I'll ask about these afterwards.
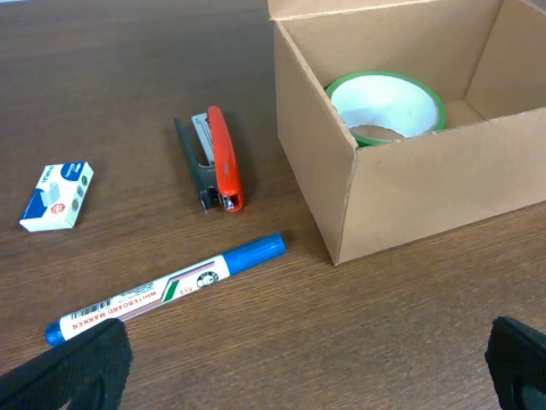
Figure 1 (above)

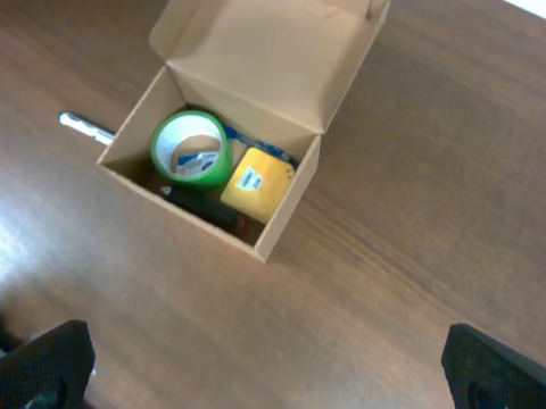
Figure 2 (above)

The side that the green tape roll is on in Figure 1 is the right.
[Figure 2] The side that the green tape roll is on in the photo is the left.
